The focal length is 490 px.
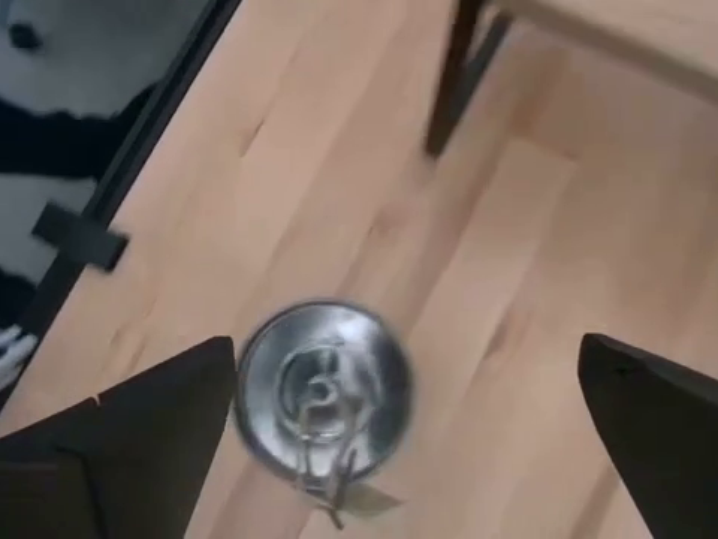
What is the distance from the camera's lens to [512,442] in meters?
0.268

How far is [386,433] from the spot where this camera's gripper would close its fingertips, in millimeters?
91

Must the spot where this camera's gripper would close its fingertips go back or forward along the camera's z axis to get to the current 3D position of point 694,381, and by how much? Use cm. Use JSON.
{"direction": "back", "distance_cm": 2.8}

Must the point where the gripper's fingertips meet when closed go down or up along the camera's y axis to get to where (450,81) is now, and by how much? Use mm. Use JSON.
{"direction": "up", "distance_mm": 101}

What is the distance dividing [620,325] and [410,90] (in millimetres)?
188

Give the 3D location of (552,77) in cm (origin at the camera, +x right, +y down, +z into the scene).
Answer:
(12.1, -11.9, 30.0)

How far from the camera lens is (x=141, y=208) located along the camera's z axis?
1.015 ft

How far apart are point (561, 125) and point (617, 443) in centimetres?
24.6

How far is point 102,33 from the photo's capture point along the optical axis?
1273 millimetres

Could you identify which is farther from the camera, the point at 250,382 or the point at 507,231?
the point at 507,231

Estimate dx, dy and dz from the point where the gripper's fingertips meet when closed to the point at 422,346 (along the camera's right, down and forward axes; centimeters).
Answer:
(2.5, 2.5, 17.1)

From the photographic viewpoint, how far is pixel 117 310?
0.299 meters

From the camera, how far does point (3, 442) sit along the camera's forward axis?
6.1cm

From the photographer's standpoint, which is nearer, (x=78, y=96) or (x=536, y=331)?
(x=536, y=331)

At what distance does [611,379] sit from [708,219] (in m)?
0.244

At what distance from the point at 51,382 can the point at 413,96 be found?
0.931 feet

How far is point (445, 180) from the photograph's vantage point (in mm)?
295

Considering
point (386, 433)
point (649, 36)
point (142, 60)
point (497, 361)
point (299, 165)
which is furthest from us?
point (142, 60)

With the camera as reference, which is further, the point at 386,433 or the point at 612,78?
the point at 612,78

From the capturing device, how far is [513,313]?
279 mm

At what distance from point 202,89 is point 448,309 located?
0.698ft

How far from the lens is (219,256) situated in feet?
0.983

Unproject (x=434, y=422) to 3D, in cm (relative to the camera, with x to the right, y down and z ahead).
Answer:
(4.3, 8.7, 27.3)

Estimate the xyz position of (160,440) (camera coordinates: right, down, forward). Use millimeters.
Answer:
(-30, 26, 74)

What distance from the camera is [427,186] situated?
0.295 metres

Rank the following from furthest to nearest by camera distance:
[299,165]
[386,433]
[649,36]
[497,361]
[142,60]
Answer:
1. [142,60]
2. [299,165]
3. [497,361]
4. [386,433]
5. [649,36]

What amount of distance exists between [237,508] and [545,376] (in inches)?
7.47
